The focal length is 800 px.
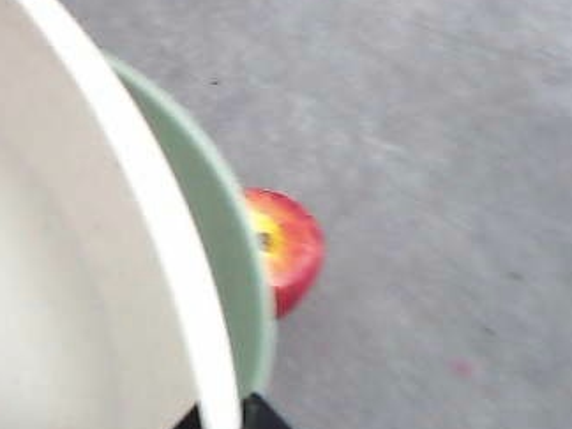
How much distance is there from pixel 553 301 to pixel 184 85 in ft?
0.929

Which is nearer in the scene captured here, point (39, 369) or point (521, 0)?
point (39, 369)

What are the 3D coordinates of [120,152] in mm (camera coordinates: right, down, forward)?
(-23, -9, 110)

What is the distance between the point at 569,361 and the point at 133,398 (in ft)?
1.322

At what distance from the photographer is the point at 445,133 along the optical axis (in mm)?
600

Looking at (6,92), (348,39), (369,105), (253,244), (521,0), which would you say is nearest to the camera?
(6,92)

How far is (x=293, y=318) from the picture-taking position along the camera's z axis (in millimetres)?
465

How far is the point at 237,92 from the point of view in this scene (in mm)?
568

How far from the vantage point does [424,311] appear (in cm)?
49.3

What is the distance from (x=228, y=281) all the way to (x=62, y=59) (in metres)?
0.184

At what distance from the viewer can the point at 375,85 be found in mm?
611

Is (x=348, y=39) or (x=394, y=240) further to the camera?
(x=348, y=39)

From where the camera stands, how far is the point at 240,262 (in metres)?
0.283

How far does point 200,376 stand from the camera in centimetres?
10.7

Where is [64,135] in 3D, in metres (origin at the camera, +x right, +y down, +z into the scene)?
(-0.042, -0.015, 0.151)

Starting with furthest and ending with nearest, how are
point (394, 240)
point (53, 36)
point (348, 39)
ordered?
point (348, 39) > point (394, 240) > point (53, 36)

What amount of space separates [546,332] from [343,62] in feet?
0.812

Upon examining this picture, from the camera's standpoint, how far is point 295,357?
0.449 m

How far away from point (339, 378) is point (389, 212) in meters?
0.133

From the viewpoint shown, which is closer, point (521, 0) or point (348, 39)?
point (348, 39)

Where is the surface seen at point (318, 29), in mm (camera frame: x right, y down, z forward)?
(25, -143, 634)

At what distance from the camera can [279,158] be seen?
0.540 metres

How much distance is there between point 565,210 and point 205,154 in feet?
1.241
